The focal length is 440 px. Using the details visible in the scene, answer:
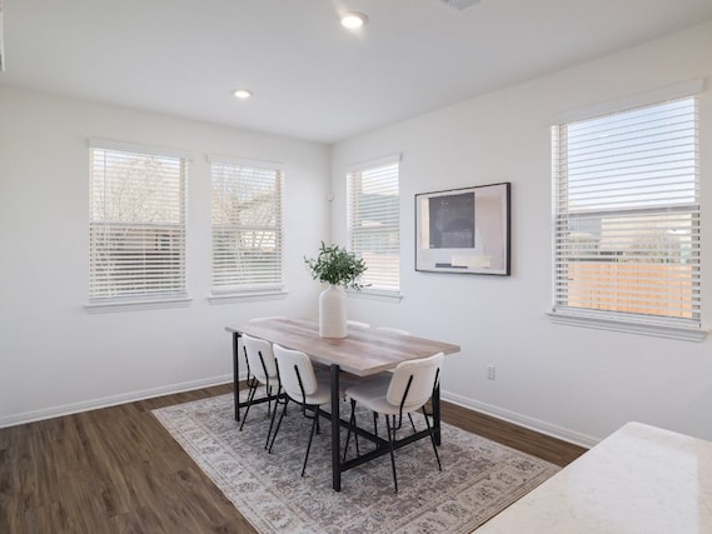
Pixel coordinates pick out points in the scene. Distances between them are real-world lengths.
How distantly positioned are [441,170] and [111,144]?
308 cm

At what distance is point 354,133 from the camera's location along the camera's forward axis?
201 inches

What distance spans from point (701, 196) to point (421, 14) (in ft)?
6.64

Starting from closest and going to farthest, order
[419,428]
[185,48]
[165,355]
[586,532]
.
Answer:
1. [586,532]
2. [185,48]
3. [419,428]
4. [165,355]

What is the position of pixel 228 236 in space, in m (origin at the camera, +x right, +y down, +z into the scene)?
(-1.42, -0.33, 4.86)

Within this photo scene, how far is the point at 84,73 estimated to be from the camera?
333 cm

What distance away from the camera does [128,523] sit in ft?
7.61

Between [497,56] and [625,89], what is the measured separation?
2.90 ft

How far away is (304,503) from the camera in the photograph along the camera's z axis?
2.51m

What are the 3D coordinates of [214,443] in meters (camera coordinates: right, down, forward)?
(-1.06, 1.32, 3.27)

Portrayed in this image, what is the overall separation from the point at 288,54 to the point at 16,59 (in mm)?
1933

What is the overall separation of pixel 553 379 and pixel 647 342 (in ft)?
2.40

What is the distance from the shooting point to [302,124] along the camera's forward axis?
185 inches

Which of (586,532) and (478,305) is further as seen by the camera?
(478,305)

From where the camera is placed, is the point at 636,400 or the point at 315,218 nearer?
the point at 636,400

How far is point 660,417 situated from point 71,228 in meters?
4.77

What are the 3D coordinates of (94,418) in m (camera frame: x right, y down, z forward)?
(-2.25, 1.30, 3.75)

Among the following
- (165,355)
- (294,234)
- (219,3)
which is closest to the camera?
(219,3)

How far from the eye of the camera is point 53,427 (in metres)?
3.56

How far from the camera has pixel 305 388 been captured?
9.28 feet

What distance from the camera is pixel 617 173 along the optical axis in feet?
10.2

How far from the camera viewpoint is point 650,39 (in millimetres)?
2884

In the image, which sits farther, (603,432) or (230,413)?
(230,413)
